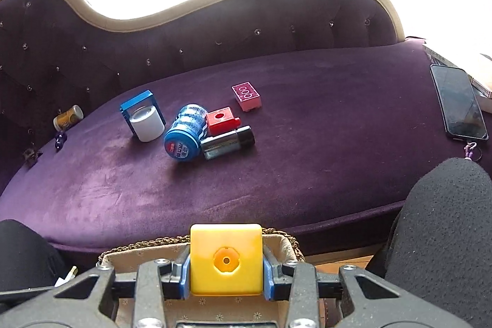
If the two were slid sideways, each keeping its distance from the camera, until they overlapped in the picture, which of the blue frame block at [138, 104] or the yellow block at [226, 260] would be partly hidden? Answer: The blue frame block.
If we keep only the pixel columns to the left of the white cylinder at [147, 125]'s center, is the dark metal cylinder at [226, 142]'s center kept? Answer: No.
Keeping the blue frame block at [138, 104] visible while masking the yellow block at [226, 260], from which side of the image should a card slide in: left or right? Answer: Right.
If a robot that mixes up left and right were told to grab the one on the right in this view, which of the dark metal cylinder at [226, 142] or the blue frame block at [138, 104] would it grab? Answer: The blue frame block.
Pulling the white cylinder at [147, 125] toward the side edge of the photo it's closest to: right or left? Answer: Left.
